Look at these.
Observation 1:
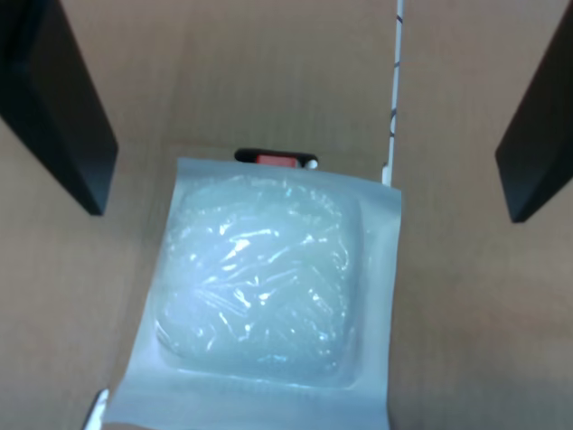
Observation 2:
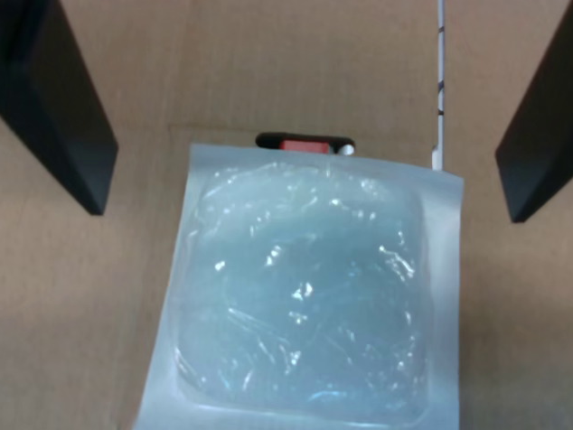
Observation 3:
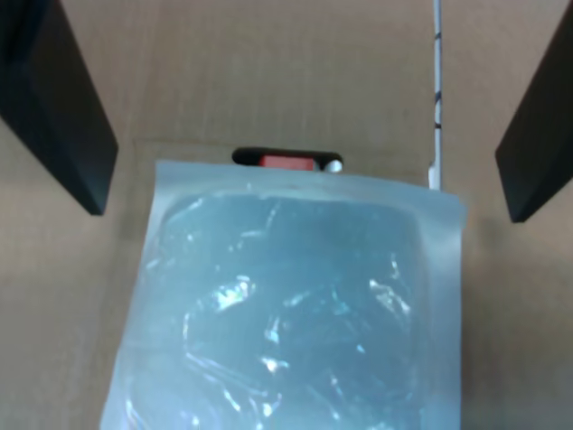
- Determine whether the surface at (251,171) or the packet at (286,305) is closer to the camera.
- the packet at (286,305)
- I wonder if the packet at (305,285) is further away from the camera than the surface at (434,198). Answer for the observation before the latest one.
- no
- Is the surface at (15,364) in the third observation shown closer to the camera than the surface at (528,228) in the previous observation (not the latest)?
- yes
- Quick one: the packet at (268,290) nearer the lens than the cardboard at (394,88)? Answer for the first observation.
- yes
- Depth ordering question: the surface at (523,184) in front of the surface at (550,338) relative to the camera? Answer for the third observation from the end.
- yes
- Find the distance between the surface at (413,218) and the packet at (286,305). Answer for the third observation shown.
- 3.4 centimeters
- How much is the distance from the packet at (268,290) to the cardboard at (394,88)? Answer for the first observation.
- 9.1 centimeters
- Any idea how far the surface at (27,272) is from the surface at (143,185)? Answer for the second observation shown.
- 3.6 centimeters
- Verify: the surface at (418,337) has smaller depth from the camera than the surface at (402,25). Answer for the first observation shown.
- yes
